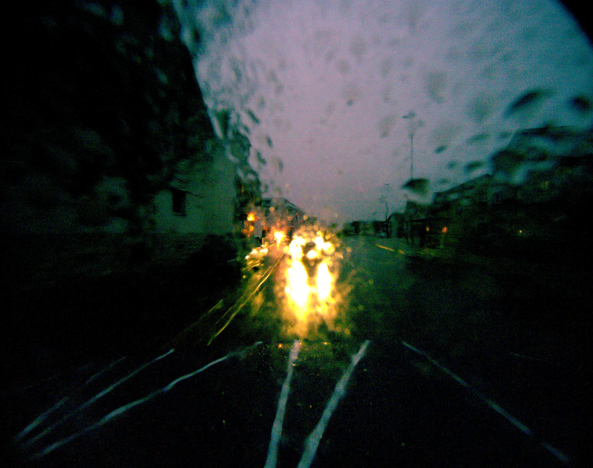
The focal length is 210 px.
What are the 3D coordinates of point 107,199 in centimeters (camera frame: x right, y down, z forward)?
(-564, -110, 619)

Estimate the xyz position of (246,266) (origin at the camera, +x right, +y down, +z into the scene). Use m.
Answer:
(-1.76, 1.02, 7.08)

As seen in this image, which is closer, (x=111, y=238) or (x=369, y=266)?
(x=111, y=238)

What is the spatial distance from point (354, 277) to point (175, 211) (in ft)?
28.2

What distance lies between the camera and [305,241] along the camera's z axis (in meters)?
13.3

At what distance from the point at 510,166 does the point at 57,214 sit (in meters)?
37.8

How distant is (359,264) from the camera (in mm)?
10366

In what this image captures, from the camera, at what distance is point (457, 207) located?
4076 centimetres

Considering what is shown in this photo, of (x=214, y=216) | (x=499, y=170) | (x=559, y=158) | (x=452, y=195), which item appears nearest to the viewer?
(x=214, y=216)

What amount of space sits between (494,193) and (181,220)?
36.6 metres

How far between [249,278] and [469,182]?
53.9 metres

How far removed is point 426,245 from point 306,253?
9.62 m

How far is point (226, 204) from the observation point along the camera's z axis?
1606 cm

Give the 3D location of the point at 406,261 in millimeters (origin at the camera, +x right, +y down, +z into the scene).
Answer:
(5677, 1292, 10898)

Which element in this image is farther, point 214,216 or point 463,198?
point 463,198

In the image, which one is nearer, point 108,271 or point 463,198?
point 108,271

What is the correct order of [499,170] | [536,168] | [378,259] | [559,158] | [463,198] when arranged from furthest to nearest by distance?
[463,198] > [499,170] > [536,168] > [559,158] > [378,259]

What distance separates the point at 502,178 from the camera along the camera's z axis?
1031 inches

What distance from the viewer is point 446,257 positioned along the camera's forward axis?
9672 mm

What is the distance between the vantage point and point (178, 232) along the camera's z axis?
9.31m

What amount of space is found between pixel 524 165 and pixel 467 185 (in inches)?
896

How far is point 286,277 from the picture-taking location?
7902mm

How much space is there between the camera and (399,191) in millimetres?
12822
